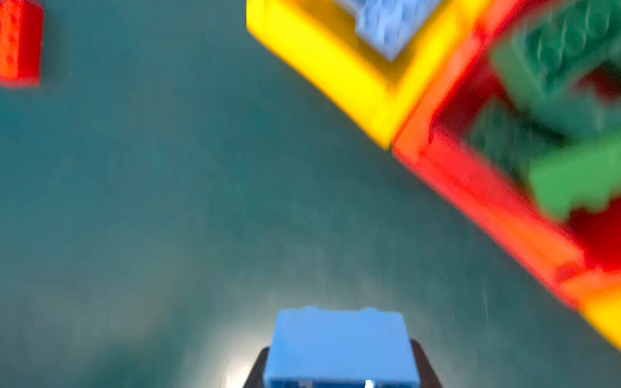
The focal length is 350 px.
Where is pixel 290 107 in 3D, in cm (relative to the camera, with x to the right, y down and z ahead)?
(-1.4, -5.8, 24.2)

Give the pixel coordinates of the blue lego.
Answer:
[341, 351]

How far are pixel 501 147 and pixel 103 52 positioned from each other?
0.300 meters

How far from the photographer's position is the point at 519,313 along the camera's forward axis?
206 millimetres

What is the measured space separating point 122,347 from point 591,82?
1.142 feet

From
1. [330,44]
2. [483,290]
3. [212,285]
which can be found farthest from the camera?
[212,285]

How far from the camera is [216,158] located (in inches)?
9.98

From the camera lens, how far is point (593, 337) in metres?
0.197

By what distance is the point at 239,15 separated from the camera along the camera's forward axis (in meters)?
0.253

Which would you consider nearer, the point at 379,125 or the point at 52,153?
the point at 379,125

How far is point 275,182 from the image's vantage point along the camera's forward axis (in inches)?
9.55

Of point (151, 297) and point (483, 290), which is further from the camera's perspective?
point (151, 297)

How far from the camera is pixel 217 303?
0.250 metres

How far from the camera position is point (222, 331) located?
0.815 feet

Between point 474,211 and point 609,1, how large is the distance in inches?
4.45

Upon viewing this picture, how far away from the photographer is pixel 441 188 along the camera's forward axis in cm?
18.4

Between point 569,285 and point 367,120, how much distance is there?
0.127 meters

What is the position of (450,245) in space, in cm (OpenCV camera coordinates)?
(8.8, 2.9, 21.5)
